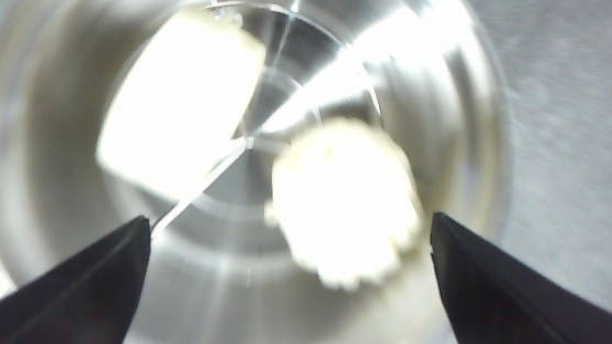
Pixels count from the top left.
**From the camera's viewpoint, would 'go left of the smooth cream loaf-shaped bun at column 179, row 104' be a good hint for finding the rounded pleated bun at column 349, row 202?
[A] no [B] yes**
[A] no

**A robot computes the horizontal offset from the smooth cream loaf-shaped bun at column 179, row 104 to the rounded pleated bun at column 349, row 202 in image pixels, with x increasing rightward. Is that offset negative or positive?
[A] positive [B] negative**
[A] positive

**If the image is covered over from the top downward, is the rounded pleated bun at column 349, row 202 hidden before the smooth cream loaf-shaped bun at column 179, row 104?
[A] yes [B] no**
[B] no

